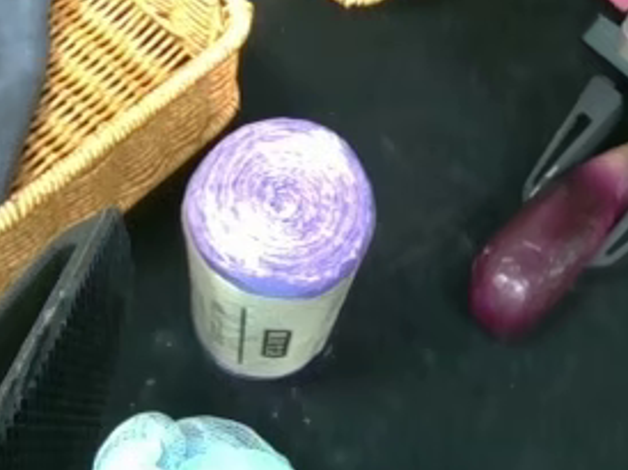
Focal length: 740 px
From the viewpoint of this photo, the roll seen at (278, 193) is 24 centimeters away.
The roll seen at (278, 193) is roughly 6 centimeters across.
